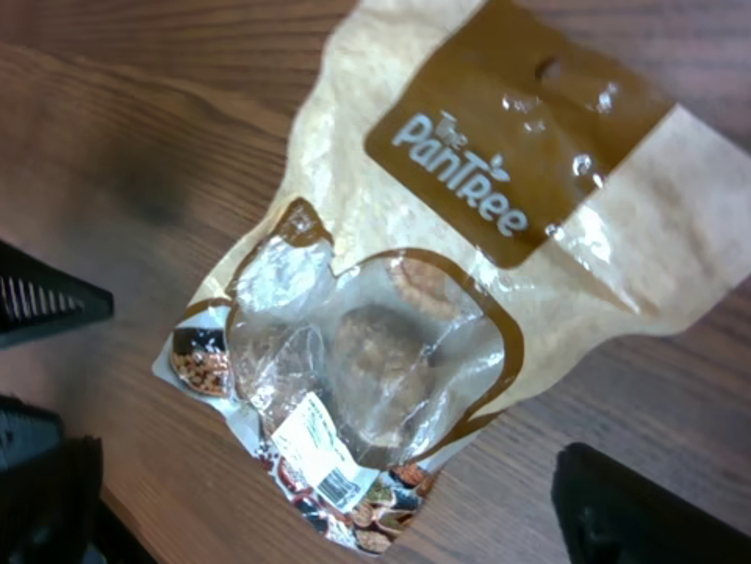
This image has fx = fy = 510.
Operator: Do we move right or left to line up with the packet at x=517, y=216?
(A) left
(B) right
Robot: (B) right
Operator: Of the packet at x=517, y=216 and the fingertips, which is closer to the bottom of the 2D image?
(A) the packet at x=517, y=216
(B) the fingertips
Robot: (B) the fingertips
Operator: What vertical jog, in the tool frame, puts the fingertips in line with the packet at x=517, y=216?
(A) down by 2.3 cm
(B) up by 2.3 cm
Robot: (B) up by 2.3 cm
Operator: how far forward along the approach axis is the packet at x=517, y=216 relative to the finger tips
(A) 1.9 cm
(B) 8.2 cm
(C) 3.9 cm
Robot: (B) 8.2 cm
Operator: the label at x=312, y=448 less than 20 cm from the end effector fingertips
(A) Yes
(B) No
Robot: (A) Yes
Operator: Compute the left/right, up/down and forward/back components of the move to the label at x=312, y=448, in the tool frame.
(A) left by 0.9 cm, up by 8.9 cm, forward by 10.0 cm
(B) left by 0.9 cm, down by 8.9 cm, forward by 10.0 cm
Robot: (B) left by 0.9 cm, down by 8.9 cm, forward by 10.0 cm
